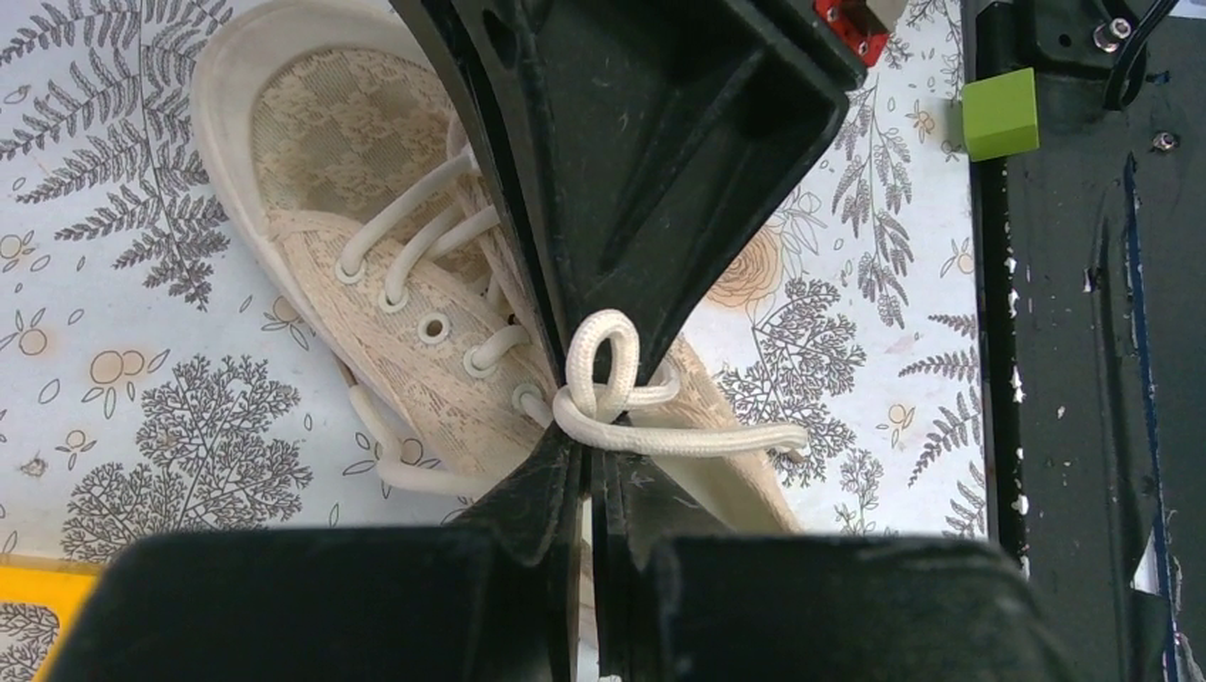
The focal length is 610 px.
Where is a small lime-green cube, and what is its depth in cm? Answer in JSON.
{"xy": [999, 98], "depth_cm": 25.3}
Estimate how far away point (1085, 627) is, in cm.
24.1
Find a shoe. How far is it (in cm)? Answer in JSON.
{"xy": [337, 152], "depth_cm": 18.5}
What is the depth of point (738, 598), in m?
0.031
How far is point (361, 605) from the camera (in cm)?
3.1
